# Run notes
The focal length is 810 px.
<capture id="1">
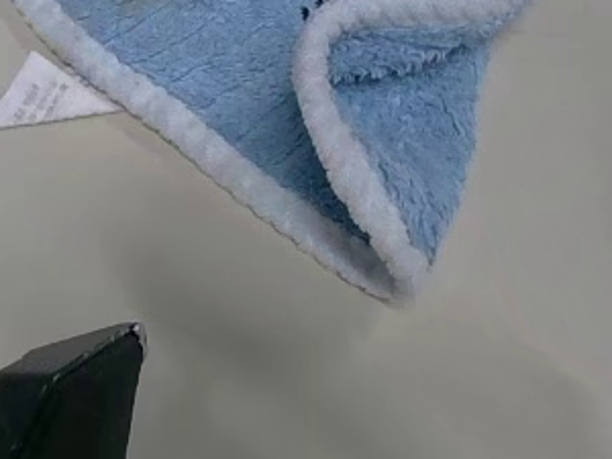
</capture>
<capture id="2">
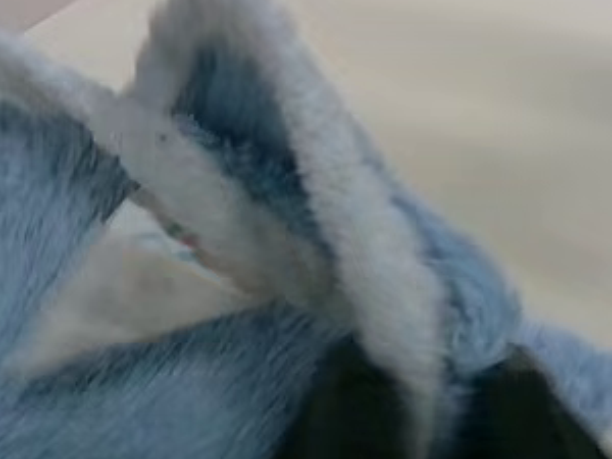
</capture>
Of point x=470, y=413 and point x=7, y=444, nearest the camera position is point x=470, y=413.
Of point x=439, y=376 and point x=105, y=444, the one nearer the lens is point x=439, y=376.
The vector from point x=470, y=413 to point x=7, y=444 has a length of 6.0 centimetres.
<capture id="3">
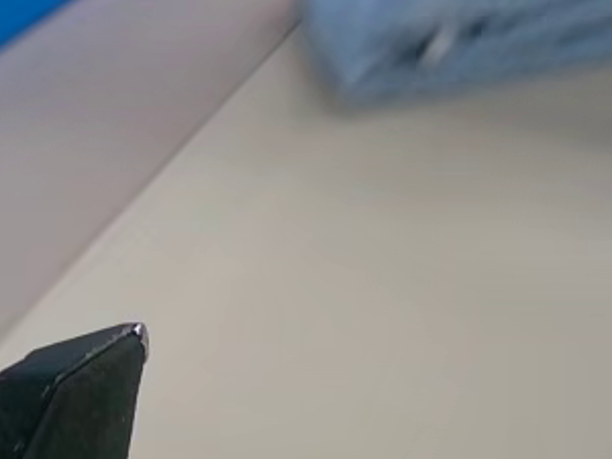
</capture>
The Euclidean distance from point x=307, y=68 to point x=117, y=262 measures 13.2 centimetres.
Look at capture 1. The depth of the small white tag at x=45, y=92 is 21.5 centimetres.
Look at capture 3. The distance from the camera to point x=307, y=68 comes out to 37.8 centimetres.
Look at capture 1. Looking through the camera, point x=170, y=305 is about 17.7 centimetres away.
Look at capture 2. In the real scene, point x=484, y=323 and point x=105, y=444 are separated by 5.0 centimetres, point to point.
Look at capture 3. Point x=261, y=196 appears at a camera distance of 31.7 centimetres.
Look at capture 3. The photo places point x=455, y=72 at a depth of 34.8 centimetres.
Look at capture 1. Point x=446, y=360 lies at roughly 16.3 centimetres from the camera.
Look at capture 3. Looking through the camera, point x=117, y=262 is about 30.7 centimetres away.
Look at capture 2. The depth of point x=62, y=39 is 36.7 centimetres.
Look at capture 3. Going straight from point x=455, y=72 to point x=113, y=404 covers 28.6 centimetres.
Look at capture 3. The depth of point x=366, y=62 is 35.9 centimetres.
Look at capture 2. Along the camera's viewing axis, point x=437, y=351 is 8.1 centimetres out.
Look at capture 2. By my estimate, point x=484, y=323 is 8.6 centimetres from the camera.
